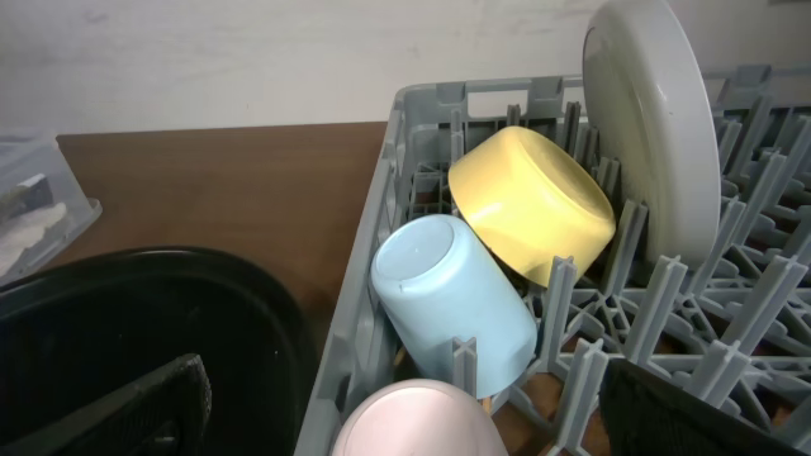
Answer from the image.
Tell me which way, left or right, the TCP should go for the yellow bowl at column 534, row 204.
Right, I think.
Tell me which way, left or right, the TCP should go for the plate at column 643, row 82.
Right, I think.
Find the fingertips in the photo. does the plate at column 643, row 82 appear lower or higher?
In the photo, the plate at column 643, row 82 appears higher than the fingertips.
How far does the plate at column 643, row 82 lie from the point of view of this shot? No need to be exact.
Depth: 0.20 m.
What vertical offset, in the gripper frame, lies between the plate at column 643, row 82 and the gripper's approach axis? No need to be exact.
That's 0.05 m up, gripper frame.
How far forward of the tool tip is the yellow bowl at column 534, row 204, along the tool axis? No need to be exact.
0.15 m in the pointing direction.
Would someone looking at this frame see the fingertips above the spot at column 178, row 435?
Yes.
